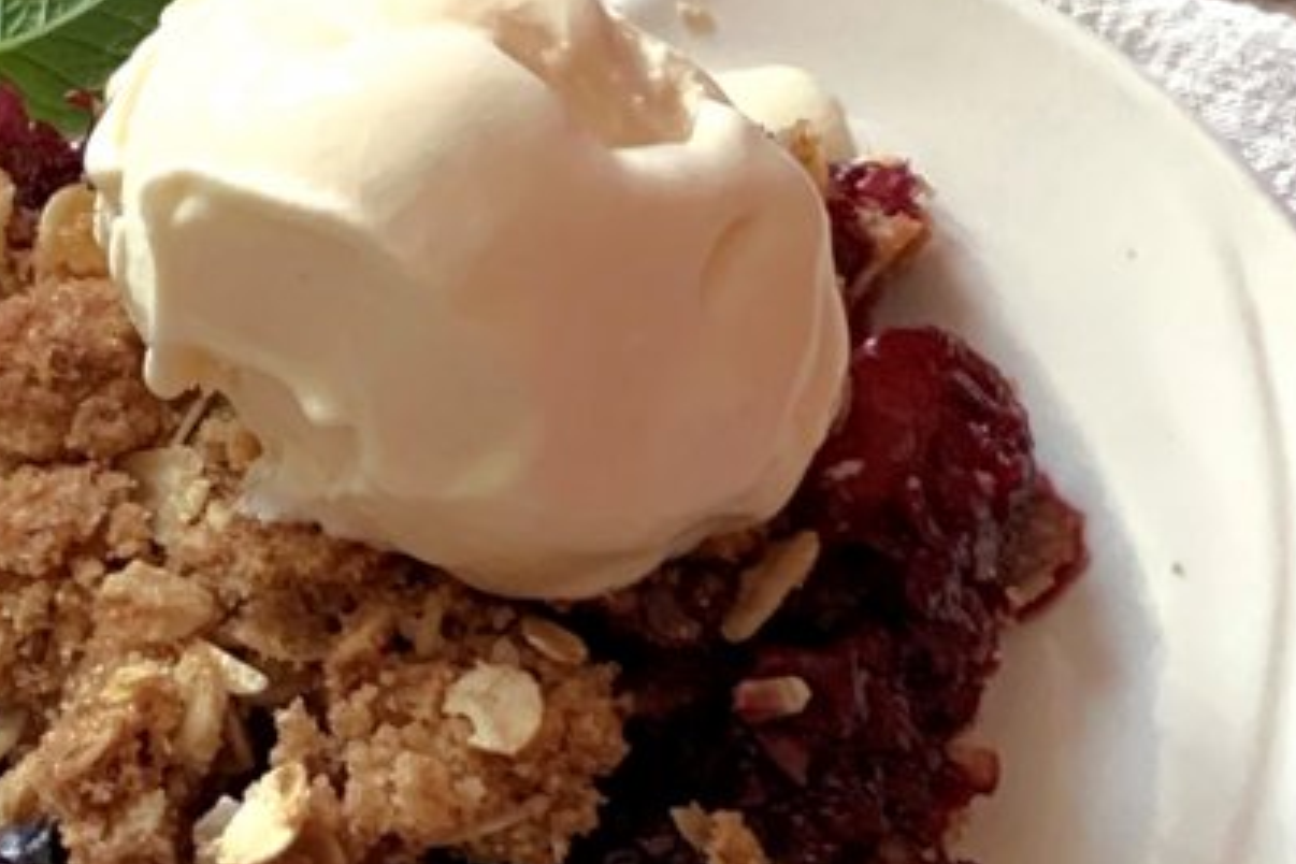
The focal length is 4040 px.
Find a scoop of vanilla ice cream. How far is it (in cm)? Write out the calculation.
Position in the image: (469, 256)
Edges: (153, 37), (791, 481)
Span in pixels = √((791 − 153)² + (481 − 37)²) = 777 px
True span ≈ 7.5 cm
Depth = focal length × true span / span in pixels = 4040 × 7.5 / 777 = 39.0 cm
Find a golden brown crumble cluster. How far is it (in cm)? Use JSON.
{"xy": [272, 794], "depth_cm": 39.2}
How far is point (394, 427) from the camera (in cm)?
38.8
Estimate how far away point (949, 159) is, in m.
0.448
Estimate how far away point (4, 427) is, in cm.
42.4
